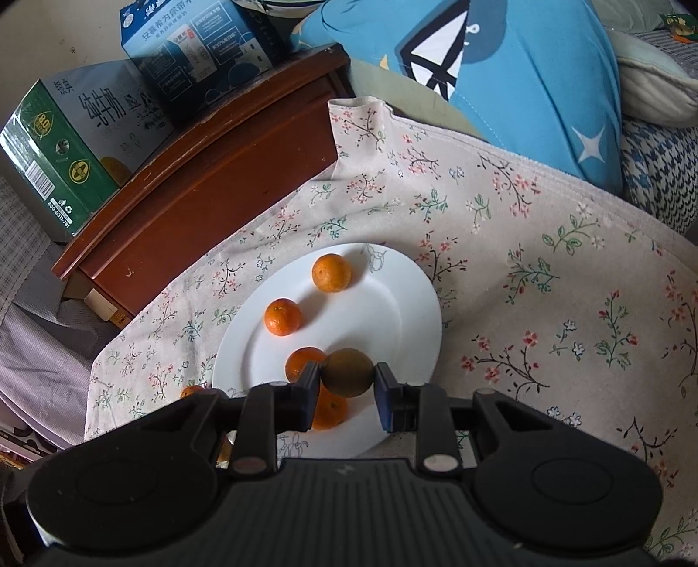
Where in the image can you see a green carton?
[65, 148]

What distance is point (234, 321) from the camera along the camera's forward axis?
0.312m

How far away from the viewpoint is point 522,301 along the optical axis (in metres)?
0.209

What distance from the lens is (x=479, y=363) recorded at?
0.647ft

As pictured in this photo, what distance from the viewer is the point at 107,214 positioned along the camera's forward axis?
321 millimetres

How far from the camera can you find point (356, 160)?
39.0 cm

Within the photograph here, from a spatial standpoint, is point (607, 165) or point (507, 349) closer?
point (607, 165)

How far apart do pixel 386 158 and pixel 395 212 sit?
3.39 inches

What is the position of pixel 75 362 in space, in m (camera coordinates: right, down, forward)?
(-0.551, 0.142, 0.483)

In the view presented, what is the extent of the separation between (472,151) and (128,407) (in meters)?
0.465

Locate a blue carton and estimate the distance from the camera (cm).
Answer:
(196,48), 40.3 cm

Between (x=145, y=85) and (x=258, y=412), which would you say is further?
(x=145, y=85)

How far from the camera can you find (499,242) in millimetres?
237

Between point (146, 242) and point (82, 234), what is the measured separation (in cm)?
9.6

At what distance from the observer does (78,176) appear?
279 mm

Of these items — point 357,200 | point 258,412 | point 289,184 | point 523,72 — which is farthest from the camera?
point 289,184

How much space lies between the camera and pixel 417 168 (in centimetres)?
30.5

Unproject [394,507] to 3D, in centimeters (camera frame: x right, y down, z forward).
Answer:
(0.8, 3.6, 4.6)

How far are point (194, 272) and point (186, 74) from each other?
38.0cm
